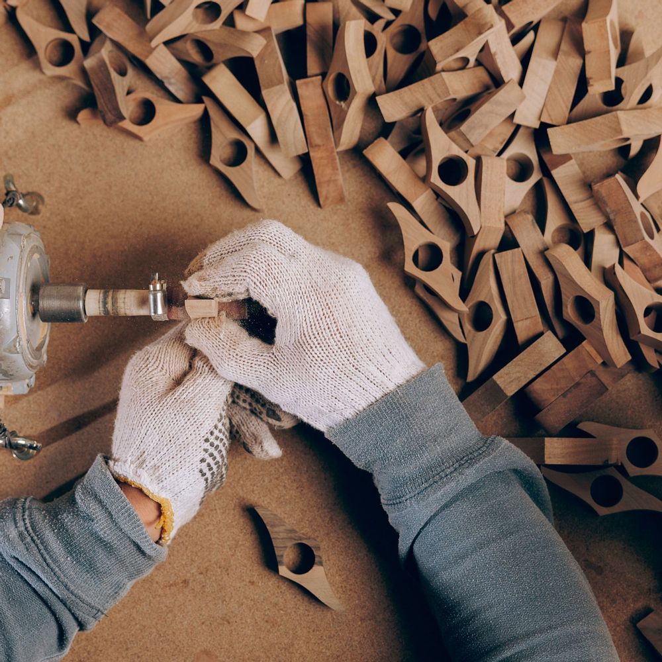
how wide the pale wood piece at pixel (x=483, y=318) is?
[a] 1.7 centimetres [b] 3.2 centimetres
b
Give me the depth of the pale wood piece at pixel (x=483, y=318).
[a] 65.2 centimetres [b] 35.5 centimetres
a
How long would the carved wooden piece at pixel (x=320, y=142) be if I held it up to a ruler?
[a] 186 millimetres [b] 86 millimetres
b
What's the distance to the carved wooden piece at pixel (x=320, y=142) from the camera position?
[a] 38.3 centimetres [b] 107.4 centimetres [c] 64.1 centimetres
c
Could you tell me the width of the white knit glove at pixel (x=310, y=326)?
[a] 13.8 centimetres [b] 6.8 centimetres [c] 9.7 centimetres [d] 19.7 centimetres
c
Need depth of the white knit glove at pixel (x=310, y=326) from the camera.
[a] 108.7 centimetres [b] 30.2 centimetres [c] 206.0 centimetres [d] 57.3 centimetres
d
